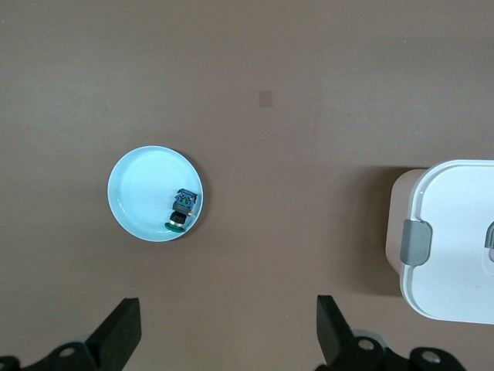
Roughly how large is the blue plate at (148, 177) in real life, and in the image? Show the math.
Physical size: about 18.4 cm
Opposite edges: (155, 146), (155, 241)
Size in pixels = 241 - 146 = 95 px
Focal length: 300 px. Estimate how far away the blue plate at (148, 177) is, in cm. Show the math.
Distance = focal length * physical size / size in pixels = 300 * 18.4 / 95 = 58.1 cm
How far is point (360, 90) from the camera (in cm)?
54.3
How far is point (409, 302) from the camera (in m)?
0.44
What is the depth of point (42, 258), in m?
0.62
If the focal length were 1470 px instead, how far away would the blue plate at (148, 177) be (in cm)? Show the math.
Distance = focal length * physical size / size in pixels = 1470 * 18.4 / 95 = 284.7 cm
